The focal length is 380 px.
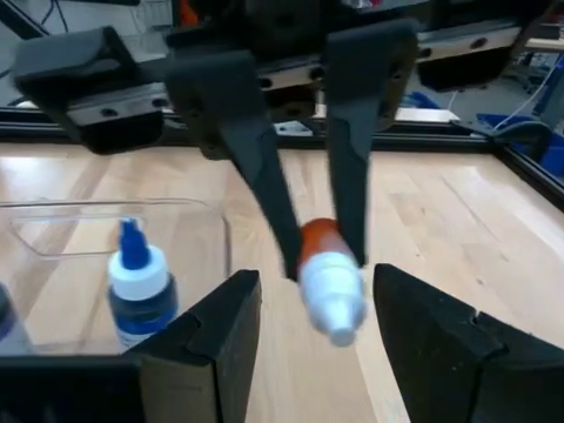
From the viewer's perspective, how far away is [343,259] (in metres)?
0.098

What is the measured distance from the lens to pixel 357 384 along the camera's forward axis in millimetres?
242

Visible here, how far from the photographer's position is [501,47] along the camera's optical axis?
153mm

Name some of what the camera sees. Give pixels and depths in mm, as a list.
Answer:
- white cap (331, 293): 86 mm

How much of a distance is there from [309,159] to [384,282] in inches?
16.70

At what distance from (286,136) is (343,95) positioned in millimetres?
413

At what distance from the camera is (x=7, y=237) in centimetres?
33.7

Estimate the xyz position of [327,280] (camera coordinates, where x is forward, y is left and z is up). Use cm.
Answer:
(9.1, -1.1, -1.6)

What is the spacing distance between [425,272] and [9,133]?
1.690 feet

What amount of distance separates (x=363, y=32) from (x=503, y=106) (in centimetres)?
325.3

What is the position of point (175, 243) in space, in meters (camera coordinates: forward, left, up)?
(0.347, 0.097, -0.029)

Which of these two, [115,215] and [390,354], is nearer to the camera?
[390,354]

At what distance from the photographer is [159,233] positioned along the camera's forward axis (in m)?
0.358

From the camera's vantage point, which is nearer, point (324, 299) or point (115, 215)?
point (324, 299)

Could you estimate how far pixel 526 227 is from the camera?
41.8 cm

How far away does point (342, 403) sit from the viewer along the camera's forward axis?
22.9cm

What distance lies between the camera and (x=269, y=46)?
12.7cm

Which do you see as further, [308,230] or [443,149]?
[443,149]
